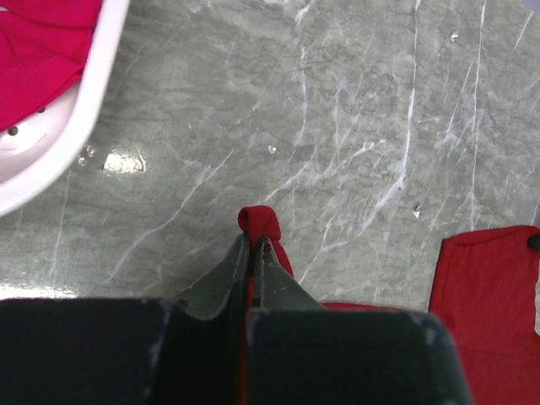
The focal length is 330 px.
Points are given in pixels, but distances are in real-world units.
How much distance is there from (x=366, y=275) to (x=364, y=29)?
234mm

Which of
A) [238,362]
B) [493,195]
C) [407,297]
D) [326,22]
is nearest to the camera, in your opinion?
[238,362]

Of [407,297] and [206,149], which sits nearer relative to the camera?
[206,149]

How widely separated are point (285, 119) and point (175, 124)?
0.298 ft

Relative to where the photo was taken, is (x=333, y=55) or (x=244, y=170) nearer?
(x=244, y=170)

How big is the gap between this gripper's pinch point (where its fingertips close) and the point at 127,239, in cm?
12.5

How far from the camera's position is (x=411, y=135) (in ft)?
1.10

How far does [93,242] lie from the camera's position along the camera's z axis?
8.79 inches

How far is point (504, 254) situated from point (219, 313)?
456 mm

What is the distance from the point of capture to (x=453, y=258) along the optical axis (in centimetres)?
36.5

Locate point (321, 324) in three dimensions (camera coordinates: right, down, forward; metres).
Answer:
(0.005, 0.012, 0.032)

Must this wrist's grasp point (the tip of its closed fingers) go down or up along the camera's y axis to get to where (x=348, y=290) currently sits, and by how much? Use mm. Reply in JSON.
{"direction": "down", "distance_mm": 64}

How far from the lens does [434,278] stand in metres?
0.36

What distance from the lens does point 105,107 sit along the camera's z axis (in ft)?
0.73

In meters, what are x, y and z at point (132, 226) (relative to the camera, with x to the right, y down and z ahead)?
(-0.097, 0.015, 0.233)

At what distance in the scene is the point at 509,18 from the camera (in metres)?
0.39

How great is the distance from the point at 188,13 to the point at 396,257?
0.947ft

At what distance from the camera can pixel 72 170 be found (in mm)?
216

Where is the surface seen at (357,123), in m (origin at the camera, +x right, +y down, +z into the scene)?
(0.083, -0.076, 0.308)

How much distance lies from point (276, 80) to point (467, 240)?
0.933 feet

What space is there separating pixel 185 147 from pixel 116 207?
64 mm

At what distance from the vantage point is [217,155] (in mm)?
255

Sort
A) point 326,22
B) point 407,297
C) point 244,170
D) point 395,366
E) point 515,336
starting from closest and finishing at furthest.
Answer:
point 395,366
point 244,170
point 326,22
point 407,297
point 515,336

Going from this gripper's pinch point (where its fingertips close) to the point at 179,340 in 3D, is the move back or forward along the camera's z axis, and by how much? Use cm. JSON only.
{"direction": "back", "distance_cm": 10.8}

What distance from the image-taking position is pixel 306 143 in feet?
0.94

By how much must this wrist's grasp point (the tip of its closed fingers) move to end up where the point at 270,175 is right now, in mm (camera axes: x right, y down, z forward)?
(7, -42, 125)
